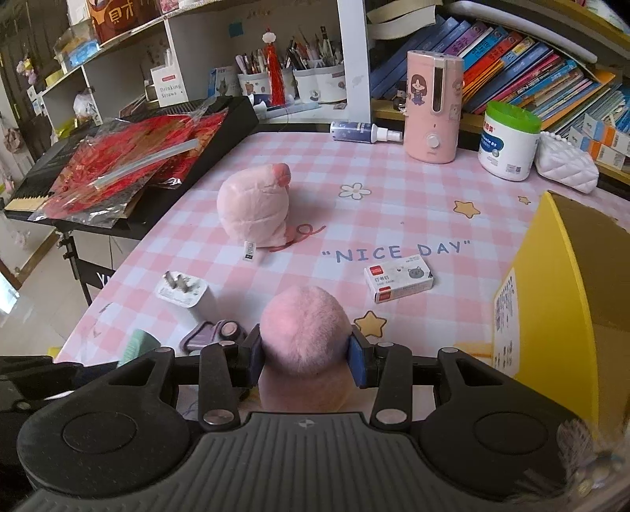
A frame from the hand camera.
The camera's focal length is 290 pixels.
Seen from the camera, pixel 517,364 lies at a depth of 14.2 cm.
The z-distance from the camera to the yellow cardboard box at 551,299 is 11.9 cm.
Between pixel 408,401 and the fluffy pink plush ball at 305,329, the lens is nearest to pixel 408,401.
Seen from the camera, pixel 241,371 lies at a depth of 9.4 cm.
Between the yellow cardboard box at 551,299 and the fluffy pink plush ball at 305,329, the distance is 13.6 cm.
